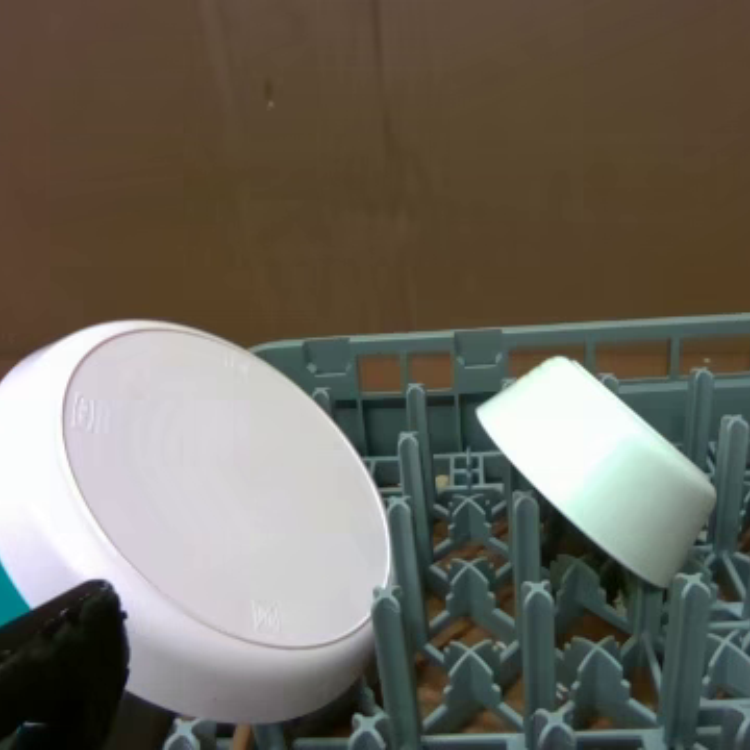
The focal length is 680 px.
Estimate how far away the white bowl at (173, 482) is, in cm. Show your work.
Physical span ≈ 16.7 cm
Edge pixels: (16, 368), (360, 664)
Span in pixels = √((360 - 16)² + (664 - 368)²) = 454 px
Depth = focal length · physical span / span in pixels = 680 · 16.7 / 454 = 25.0 cm
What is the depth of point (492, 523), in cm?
39.6
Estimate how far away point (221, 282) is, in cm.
64.7
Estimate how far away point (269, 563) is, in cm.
25.1
